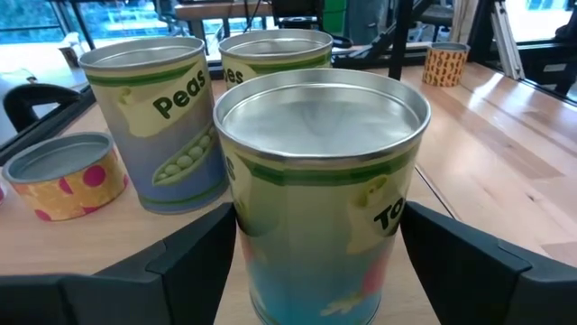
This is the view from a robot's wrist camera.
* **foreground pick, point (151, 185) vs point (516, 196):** point (151, 185)
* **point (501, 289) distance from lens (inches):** 2.5
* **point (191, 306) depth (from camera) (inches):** 2.8
